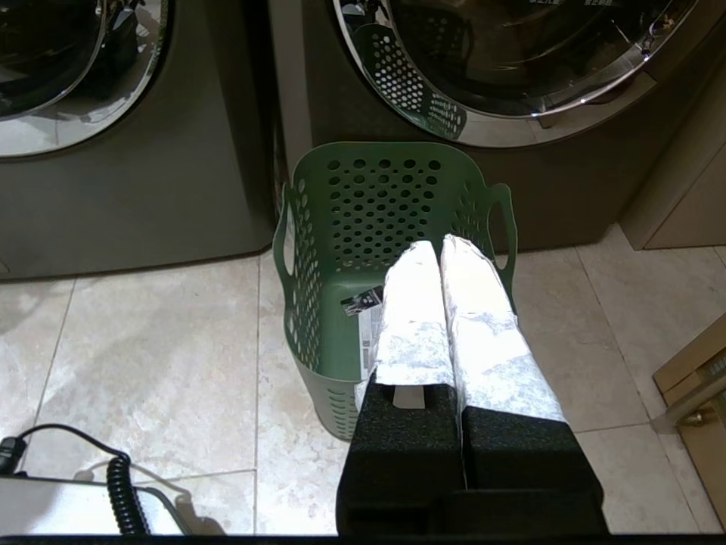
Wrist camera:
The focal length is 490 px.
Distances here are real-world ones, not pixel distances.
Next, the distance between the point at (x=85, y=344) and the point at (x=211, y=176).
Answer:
approx 379 millimetres
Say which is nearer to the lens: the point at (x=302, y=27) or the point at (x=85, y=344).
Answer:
The point at (x=302, y=27) is closer.
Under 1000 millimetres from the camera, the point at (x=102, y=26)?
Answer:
Yes
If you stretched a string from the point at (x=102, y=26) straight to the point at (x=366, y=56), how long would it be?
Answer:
It comes to 318 millimetres.
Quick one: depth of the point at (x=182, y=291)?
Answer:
Maybe 952 millimetres.
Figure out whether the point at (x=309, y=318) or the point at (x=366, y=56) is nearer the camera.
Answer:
The point at (x=366, y=56) is nearer the lens.
